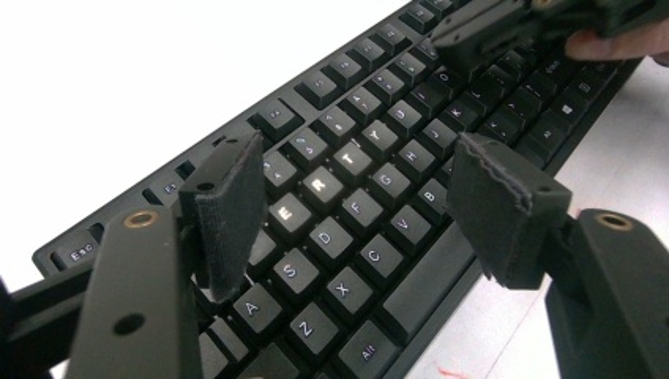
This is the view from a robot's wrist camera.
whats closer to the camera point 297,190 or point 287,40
Point 297,190.
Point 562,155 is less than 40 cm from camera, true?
Yes.
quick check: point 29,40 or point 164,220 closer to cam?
Point 164,220.
